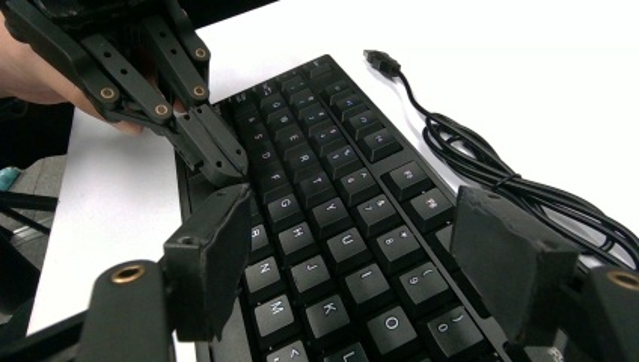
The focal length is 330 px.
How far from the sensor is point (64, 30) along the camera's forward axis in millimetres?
148

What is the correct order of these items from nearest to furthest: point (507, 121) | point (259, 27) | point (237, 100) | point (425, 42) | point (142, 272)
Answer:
point (142, 272), point (507, 121), point (237, 100), point (425, 42), point (259, 27)

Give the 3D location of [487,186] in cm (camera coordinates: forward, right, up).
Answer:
(16.0, 8.3, -0.3)

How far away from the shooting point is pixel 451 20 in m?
0.28

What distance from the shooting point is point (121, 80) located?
0.499 ft

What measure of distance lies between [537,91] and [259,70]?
0.697 feet

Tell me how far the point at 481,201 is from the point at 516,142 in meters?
0.12

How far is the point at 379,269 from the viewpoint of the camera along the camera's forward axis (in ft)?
0.43

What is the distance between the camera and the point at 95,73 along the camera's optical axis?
0.15m

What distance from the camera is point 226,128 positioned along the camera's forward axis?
0.550 ft

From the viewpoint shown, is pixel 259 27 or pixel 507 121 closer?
pixel 507 121

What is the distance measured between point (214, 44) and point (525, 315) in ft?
1.18

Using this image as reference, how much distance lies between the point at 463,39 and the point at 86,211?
30.4 centimetres

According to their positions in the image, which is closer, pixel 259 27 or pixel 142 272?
pixel 142 272

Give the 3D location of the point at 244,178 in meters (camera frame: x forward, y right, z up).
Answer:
(0.179, -0.041, 0.001)

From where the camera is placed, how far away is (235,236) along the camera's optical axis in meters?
0.08

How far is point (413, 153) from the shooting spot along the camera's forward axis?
0.17 meters

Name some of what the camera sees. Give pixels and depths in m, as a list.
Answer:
- USB plug (382, 61): 0.242 m
